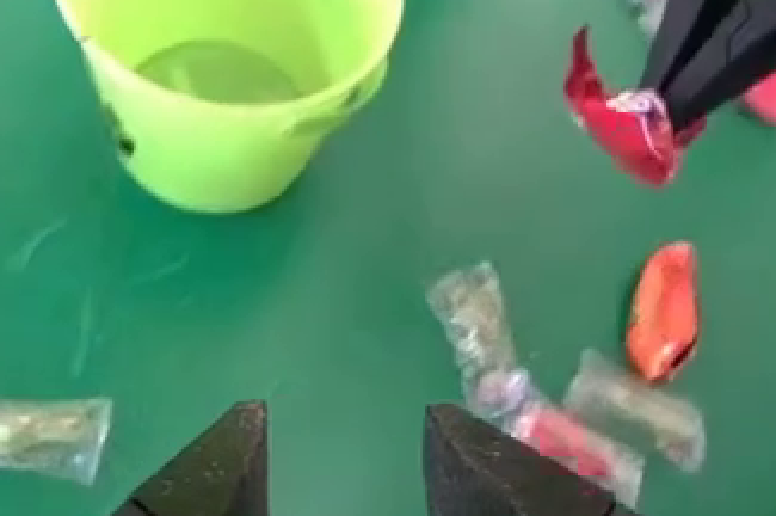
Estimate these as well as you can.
> Required end-effector translation to the red candy packet at pixel (624, 118)?
[a] 10 centimeters right, 3 centimeters down, 17 centimeters forward [b] 10 centimeters right, 3 centimeters up, 17 centimeters forward [c] 10 centimeters left, 3 centimeters up, 17 centimeters forward [d] 10 centimeters left, 3 centimeters down, 17 centimeters forward
[b] 10 centimeters right, 3 centimeters up, 17 centimeters forward
> Ignoring left-right and up-down, how far ahead of the fingers along the approach axis is the orange-wrapped candy at pixel (667, 318)?
[a] 53 centimeters [b] 28 centimeters
[b] 28 centimeters
> Is the orange-wrapped candy at pixel (667, 318) right of the gripper or left of it?
[a] right [b] left
[a] right
